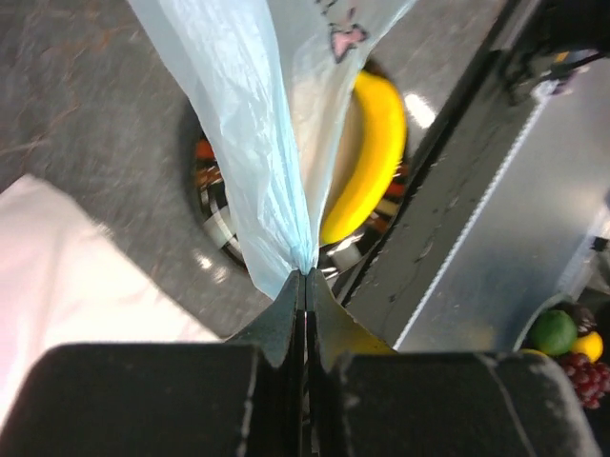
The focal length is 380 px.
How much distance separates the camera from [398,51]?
1.229 ft

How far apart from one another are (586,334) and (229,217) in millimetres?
695

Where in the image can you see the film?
[277, 153]

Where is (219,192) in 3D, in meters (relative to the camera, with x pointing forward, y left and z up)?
(0.299, 0.073, 0.030)

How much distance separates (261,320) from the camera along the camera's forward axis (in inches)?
3.68

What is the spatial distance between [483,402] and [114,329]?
31.5 centimetres

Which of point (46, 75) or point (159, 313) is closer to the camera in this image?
point (46, 75)

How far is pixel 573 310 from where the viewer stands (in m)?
0.669

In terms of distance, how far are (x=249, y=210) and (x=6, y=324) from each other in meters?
0.210

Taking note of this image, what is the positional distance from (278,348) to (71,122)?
0.837ft

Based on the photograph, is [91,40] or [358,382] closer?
[358,382]

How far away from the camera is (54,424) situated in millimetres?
29

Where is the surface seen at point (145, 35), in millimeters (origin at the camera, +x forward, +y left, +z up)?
(258, 115, 136)

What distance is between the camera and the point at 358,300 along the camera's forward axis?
44.5 centimetres

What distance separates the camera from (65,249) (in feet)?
0.842

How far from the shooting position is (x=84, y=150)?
260 mm

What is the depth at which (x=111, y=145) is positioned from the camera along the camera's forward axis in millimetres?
267

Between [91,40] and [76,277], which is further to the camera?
[76,277]
